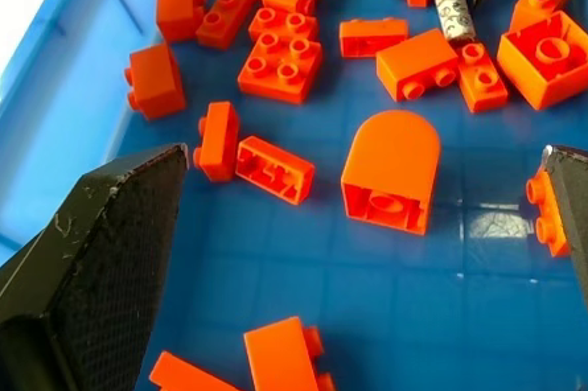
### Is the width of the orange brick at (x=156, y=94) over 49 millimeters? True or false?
False.

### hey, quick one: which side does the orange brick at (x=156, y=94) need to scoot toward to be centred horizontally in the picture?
right

